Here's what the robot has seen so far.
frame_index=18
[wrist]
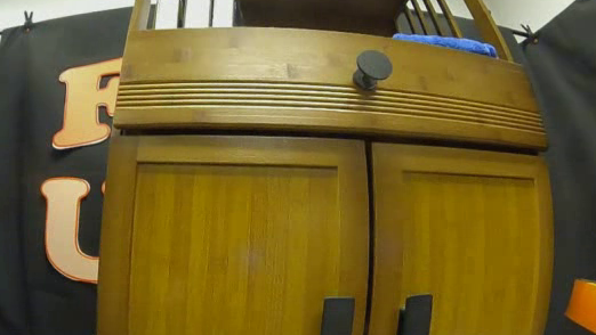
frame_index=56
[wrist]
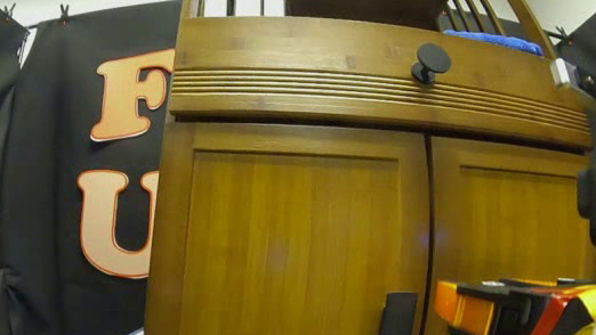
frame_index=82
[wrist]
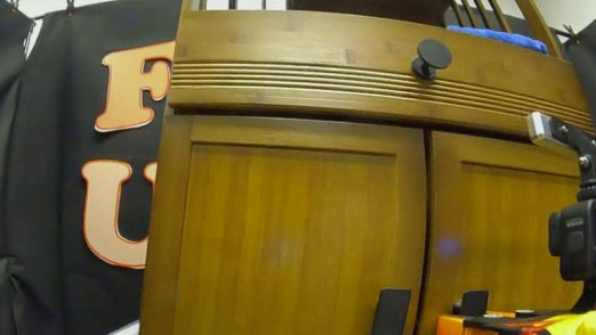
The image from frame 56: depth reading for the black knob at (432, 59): 36.4 centimetres
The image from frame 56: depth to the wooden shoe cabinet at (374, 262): 34.8 centimetres
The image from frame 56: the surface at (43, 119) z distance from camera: 91.9 centimetres
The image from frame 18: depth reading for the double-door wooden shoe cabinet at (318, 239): 36.7 centimetres
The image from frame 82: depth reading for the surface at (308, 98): 37.1 centimetres
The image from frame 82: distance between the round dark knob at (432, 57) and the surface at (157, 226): 34.5 centimetres
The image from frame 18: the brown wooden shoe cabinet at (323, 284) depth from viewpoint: 35.5 centimetres
